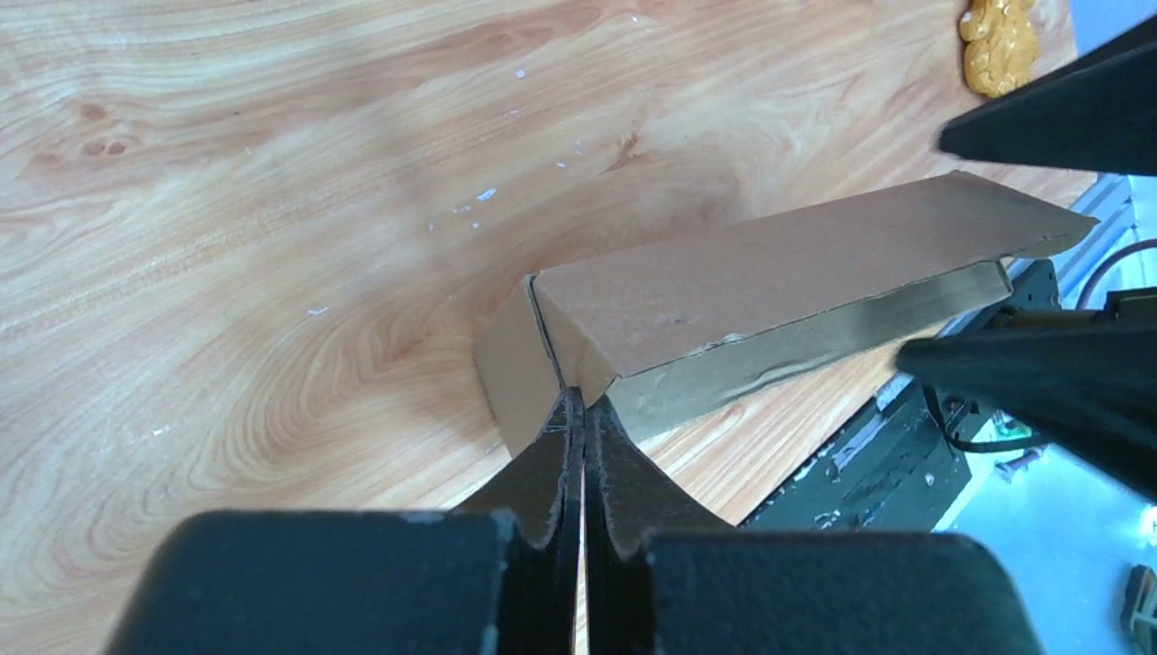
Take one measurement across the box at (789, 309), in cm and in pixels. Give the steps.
Real span ≈ 4.9 cm
Edge pixels: (766, 219), (806, 370)
Span in pixels = √((806 - 766)² + (370 - 219)²) = 156 px
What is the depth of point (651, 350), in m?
0.132
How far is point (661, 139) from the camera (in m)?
0.284
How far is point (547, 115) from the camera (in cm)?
25.3
